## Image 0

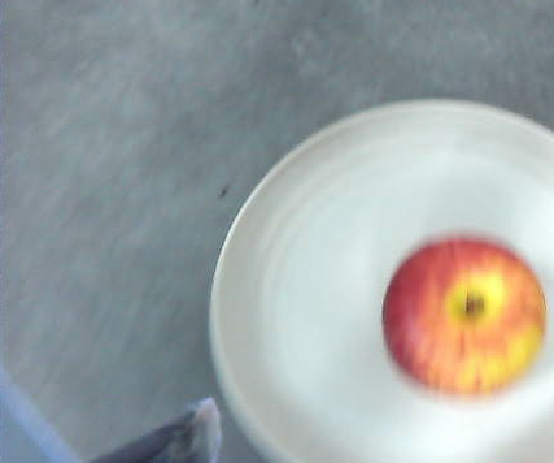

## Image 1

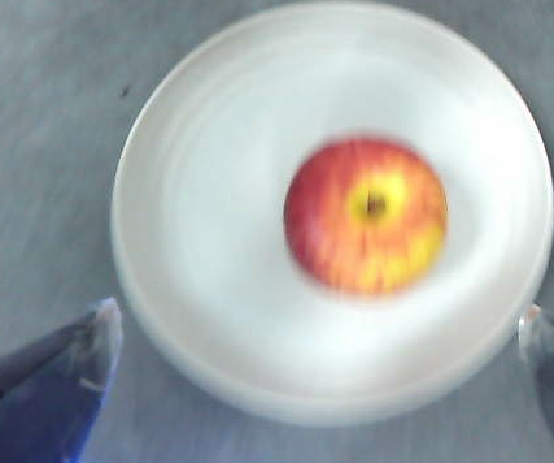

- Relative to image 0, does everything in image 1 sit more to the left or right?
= left
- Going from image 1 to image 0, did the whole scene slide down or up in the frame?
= down
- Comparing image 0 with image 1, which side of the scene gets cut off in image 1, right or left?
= left
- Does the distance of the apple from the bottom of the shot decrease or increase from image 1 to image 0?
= decrease
